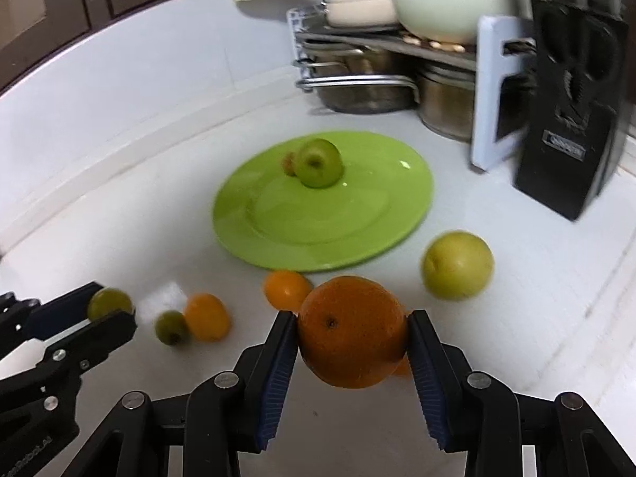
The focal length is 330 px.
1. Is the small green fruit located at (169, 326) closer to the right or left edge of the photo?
Left
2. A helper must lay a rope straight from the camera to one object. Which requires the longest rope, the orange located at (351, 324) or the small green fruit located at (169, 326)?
The small green fruit
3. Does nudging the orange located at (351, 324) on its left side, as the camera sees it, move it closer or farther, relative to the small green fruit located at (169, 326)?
Farther
